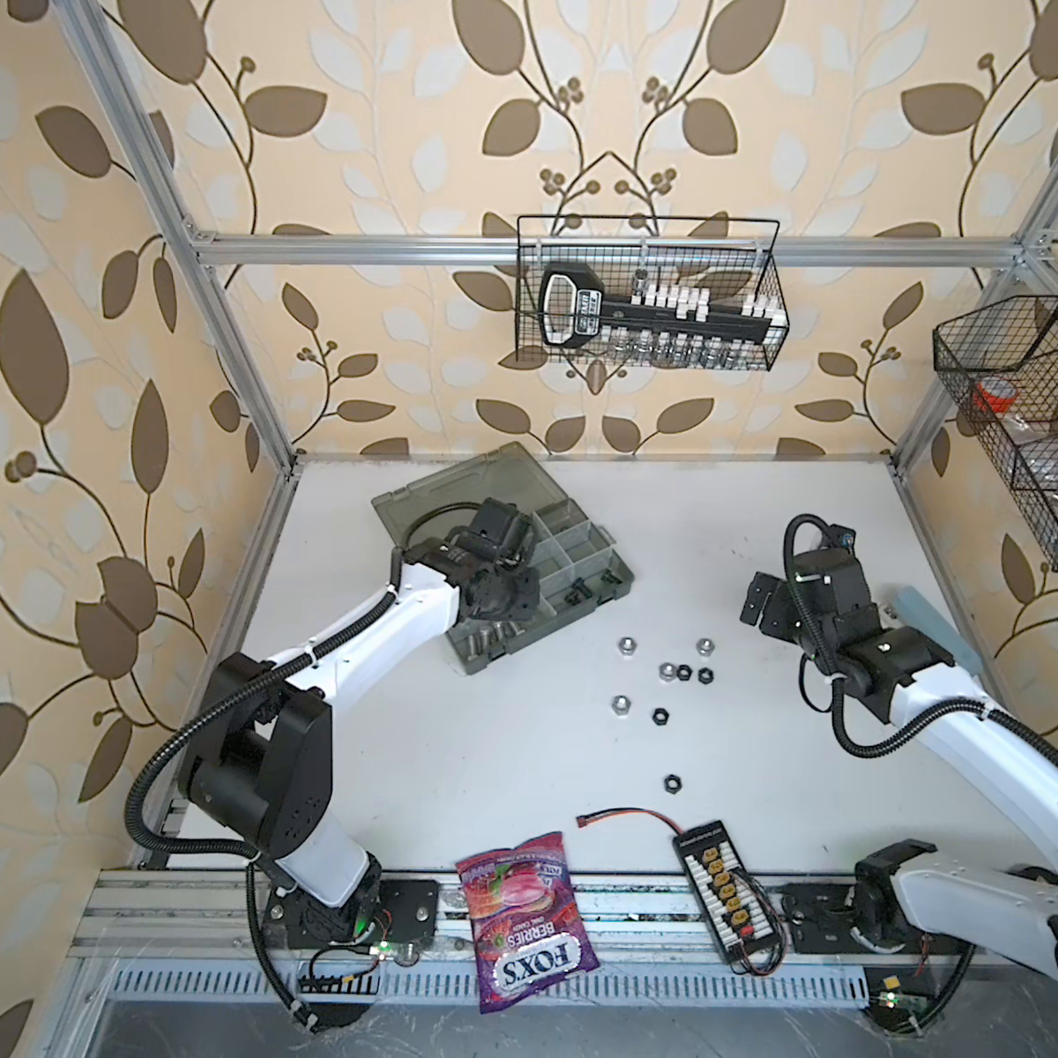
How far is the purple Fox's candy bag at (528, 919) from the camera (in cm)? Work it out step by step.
Opposite edges: (475, 933), (581, 905)
Actual span ≈ 12.2 cm
Apparent span = √((581 - 475)² + (933 - 905)²) = 110 px
Focal length ≈ 650 px
Distance from the camera = focal length × actual span / apparent span = 650 × 12.2 / 110 = 72.1 cm
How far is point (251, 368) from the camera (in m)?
1.103
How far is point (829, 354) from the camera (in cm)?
108.9
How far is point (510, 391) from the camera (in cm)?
114.7
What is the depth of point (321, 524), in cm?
117.3
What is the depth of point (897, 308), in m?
1.011
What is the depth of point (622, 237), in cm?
93.1
